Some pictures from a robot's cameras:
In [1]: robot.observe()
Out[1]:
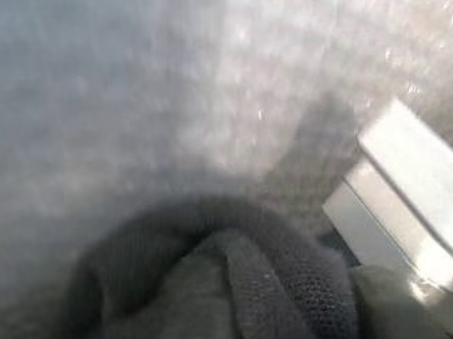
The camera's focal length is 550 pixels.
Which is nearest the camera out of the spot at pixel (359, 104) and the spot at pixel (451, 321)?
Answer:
The spot at pixel (451, 321).
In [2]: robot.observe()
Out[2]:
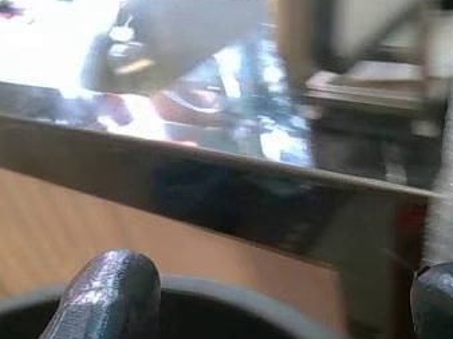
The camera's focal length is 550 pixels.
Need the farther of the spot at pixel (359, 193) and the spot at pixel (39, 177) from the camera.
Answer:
The spot at pixel (39, 177).
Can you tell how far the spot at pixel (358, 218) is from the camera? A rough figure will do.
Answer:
42 centimeters.
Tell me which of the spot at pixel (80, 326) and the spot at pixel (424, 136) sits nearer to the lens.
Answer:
The spot at pixel (80, 326).
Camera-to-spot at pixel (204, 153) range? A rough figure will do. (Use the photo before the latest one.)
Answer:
13 centimeters.
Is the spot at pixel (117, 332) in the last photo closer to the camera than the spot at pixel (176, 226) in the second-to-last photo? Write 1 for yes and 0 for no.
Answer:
1
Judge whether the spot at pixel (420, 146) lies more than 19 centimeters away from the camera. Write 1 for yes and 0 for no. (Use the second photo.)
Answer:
1
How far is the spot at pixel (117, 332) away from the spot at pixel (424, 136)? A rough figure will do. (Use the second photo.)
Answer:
40 centimeters.
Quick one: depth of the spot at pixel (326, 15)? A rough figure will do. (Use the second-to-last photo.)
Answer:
13 centimeters.
